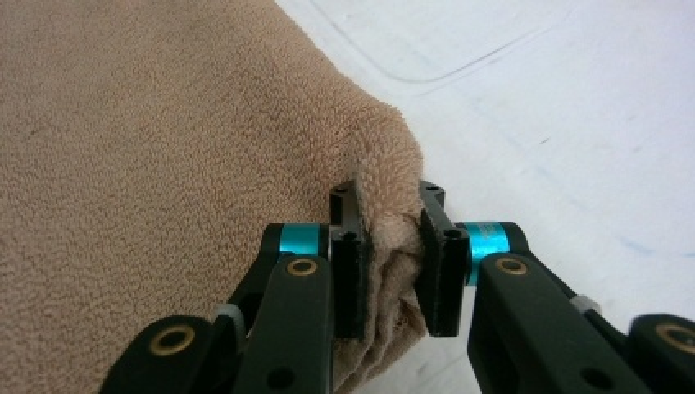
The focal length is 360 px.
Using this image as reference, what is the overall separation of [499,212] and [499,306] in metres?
0.102

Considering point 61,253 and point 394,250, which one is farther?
point 61,253

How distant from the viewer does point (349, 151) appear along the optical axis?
114 millimetres

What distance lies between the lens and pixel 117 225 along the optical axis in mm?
141

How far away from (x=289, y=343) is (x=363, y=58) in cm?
18.1

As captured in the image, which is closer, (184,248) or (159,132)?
(184,248)

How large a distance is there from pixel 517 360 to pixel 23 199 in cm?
19.2

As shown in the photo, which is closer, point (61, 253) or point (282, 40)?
point (61, 253)

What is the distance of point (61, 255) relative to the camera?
13.1 cm

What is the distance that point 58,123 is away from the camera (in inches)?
6.87

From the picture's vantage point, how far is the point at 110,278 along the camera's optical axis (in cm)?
12.4

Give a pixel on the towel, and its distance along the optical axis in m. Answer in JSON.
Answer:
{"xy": [164, 140], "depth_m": 0.166}

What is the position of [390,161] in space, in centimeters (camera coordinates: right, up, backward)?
(1.2, 1.0, -9.8)

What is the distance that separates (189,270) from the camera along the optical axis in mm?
126

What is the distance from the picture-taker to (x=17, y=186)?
0.516ft

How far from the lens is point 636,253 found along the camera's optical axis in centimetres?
14.2

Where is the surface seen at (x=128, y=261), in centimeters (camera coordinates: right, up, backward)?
(-8.0, -2.4, -12.9)

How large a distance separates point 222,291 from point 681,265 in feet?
0.571
